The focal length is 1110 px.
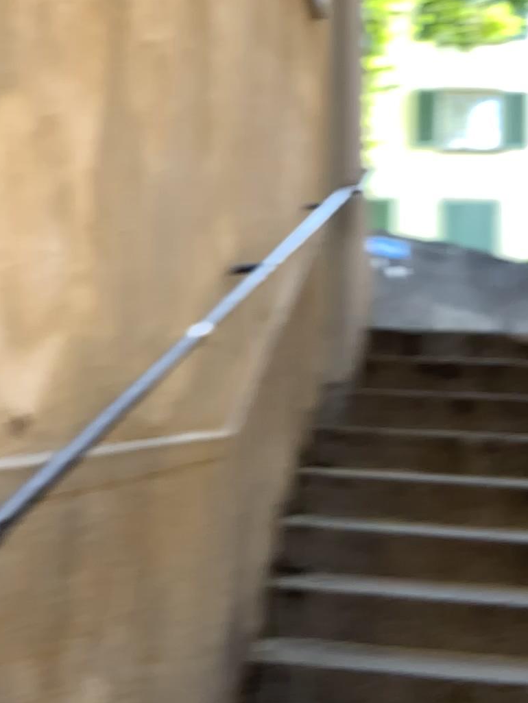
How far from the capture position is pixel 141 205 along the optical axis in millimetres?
2192

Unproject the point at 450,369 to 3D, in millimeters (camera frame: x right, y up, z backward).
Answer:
(818, -76, -4919)

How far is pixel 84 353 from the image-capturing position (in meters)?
1.86

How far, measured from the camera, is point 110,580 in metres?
2.00

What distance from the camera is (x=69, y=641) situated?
179cm

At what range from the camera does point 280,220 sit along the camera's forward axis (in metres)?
4.06

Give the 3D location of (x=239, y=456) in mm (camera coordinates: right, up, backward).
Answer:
(-72, -302, -3205)

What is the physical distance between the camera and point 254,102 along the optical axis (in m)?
3.51

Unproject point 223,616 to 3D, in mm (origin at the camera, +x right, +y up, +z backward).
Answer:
(-109, -710, -3023)

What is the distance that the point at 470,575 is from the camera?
3650 mm

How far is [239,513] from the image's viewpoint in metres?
3.22

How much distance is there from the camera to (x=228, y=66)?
3.04 meters
